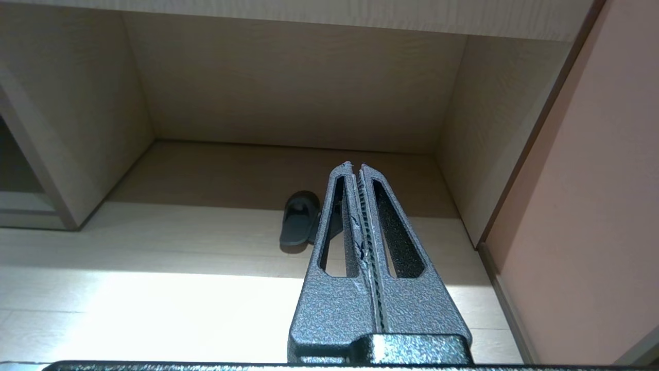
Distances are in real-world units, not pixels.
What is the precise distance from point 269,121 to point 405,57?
557 mm

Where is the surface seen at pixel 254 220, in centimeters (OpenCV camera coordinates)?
(-23.3, 10.6, 102.8)

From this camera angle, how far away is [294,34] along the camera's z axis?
3.629 feet

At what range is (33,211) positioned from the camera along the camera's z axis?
0.907 meters

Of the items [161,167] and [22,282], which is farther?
[161,167]

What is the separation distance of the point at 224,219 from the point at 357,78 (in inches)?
26.38

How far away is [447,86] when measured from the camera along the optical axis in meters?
1.202

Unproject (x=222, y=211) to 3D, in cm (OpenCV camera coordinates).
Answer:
(-34.0, 7.8, 105.2)

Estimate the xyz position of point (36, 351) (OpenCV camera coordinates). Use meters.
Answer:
(-0.620, 0.348, 0.694)

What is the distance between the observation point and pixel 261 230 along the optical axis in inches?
39.32

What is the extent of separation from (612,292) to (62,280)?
1.180 m

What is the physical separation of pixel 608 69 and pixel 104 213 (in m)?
1.290

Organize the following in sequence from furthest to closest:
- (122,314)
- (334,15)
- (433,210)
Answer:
(433,210), (122,314), (334,15)

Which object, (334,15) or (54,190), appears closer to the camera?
(334,15)

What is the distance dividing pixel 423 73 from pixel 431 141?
28.4 centimetres

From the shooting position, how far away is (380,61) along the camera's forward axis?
1153 millimetres

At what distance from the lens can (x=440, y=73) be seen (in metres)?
1.177

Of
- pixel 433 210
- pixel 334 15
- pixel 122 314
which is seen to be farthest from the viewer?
pixel 433 210

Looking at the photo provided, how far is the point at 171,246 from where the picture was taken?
0.931m

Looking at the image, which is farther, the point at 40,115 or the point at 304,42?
the point at 304,42

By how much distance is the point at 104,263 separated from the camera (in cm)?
87.6

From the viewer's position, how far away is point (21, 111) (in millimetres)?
740

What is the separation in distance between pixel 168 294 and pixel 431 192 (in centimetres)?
88.6
